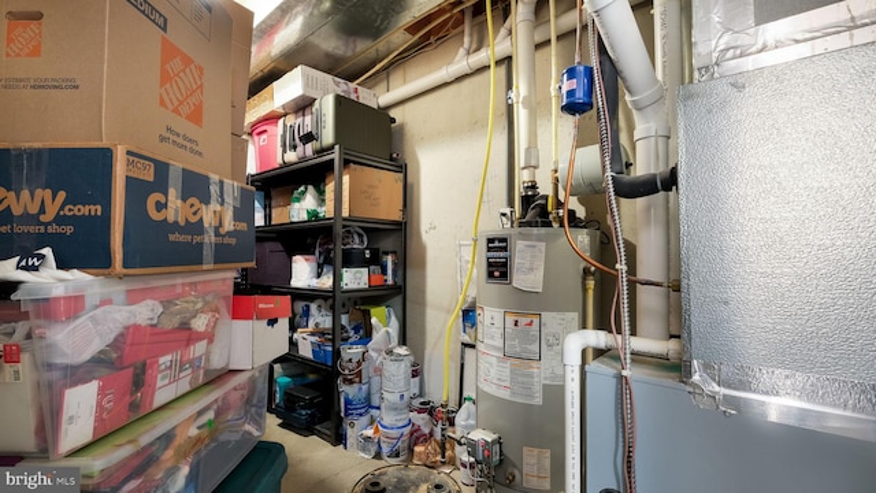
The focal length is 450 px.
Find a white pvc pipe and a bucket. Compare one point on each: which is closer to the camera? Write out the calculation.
White pvc pipe: at (466, 36), depth ≈ 173.2 cm
Bucket: at (264, 144), depth ≈ 213.4 cm
Depths: 173.2 < 213.4
Closer to the camera: white pvc pipe
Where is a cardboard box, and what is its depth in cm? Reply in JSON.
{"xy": [301, 93], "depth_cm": 178.1}
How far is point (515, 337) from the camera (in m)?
1.221
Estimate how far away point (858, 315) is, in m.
0.670
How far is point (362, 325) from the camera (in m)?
1.965
